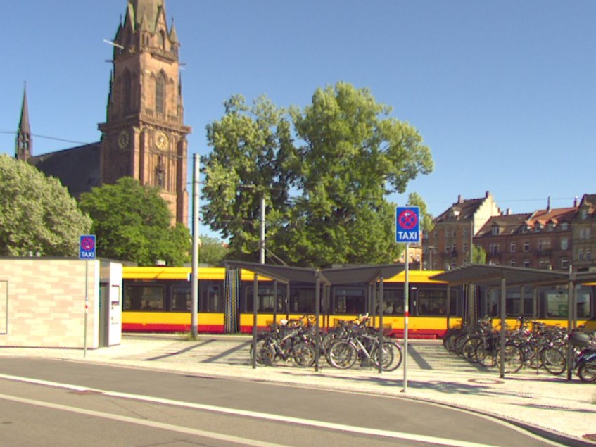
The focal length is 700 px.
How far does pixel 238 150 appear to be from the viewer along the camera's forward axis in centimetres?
6982

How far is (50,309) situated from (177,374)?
8456mm

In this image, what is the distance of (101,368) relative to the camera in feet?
53.3

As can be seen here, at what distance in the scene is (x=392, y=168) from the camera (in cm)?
5945

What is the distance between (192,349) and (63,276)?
492 cm

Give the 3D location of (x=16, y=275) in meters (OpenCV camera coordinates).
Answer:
(-8.98, 1.60, 21.99)

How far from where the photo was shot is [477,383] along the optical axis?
15115mm

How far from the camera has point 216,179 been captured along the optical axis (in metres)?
61.8

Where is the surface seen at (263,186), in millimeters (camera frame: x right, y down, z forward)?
(-3130, -3168, 62572)

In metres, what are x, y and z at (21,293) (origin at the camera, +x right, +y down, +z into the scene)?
(-8.82, 2.16, 21.92)

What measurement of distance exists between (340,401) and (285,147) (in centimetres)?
5987

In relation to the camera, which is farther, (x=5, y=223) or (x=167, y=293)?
(x=5, y=223)

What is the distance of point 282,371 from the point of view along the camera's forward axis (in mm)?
16720

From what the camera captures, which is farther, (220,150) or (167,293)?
(220,150)

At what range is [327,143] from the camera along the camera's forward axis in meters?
62.9

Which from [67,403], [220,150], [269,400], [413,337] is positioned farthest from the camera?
[220,150]

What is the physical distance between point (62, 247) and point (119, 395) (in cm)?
6469

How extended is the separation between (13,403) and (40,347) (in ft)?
39.1

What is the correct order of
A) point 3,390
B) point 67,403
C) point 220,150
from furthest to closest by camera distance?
1. point 220,150
2. point 3,390
3. point 67,403

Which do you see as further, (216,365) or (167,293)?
(167,293)

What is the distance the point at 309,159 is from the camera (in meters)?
61.2

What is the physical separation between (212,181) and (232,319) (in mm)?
29513

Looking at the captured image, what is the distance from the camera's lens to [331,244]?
60214mm
